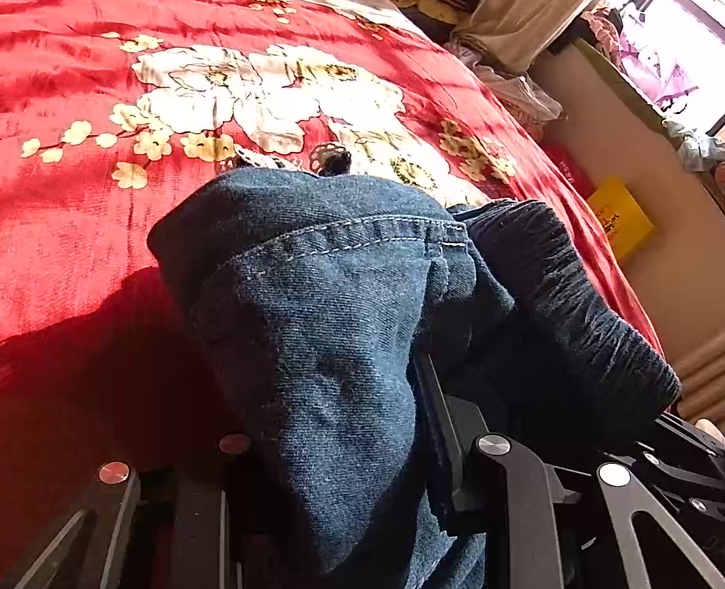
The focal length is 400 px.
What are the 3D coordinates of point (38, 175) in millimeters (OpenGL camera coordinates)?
(-189, 66, -171)

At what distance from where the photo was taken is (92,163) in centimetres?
19.3

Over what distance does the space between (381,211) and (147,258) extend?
141mm

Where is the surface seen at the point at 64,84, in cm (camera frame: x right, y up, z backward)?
(-21.9, 15.0, -20.6)

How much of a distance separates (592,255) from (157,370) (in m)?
0.47

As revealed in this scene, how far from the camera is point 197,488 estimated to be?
2.60 inches

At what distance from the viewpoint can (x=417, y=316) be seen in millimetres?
104

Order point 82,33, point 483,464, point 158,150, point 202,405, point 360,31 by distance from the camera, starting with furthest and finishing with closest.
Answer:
point 360,31, point 82,33, point 158,150, point 202,405, point 483,464

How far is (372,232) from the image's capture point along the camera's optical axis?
0.323ft

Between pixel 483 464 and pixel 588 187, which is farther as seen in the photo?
pixel 588 187

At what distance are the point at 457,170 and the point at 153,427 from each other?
359mm

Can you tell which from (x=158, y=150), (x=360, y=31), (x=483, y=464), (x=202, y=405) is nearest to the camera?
(x=483, y=464)

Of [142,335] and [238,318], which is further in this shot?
[142,335]

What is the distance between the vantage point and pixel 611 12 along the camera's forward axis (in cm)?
143.0

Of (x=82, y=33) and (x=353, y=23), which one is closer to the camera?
(x=82, y=33)

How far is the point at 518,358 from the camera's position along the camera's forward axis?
13.0cm

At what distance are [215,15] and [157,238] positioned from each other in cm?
42.7

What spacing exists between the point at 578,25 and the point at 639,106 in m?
0.54

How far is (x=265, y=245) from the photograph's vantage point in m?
0.08

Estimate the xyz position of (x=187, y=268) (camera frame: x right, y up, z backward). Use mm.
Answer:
(-42, 6, -91)

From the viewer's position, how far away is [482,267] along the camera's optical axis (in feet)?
0.41

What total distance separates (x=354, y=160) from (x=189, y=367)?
0.22 metres

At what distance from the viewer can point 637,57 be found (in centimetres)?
137.5
